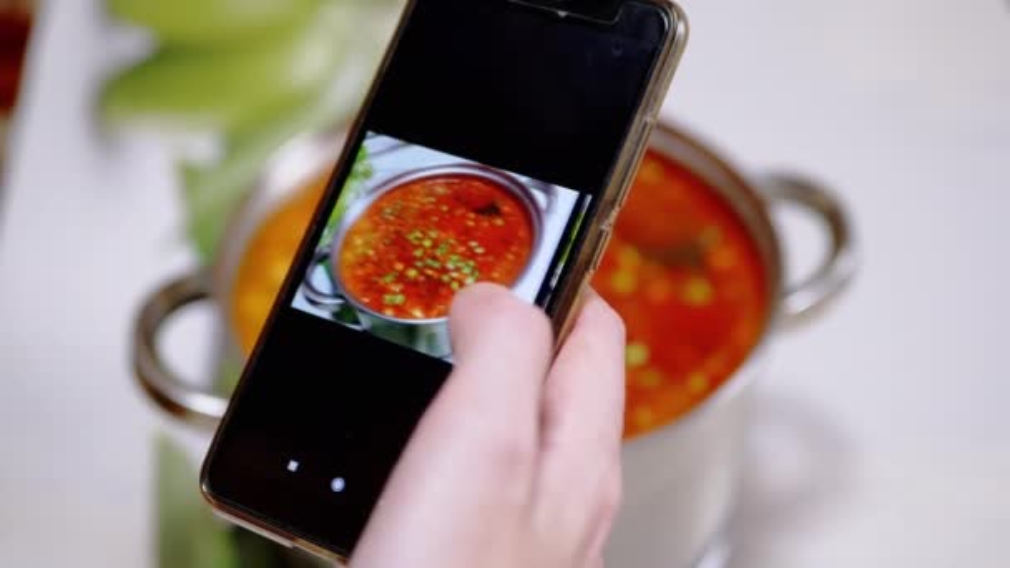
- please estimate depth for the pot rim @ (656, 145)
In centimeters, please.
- 67.7 cm
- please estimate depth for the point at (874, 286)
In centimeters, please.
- 72.4 cm
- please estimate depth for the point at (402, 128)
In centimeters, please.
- 49.3 cm
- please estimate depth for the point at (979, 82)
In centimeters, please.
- 81.4 cm
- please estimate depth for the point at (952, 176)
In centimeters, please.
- 76.8 cm
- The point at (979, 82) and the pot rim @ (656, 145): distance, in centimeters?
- 22.4 cm
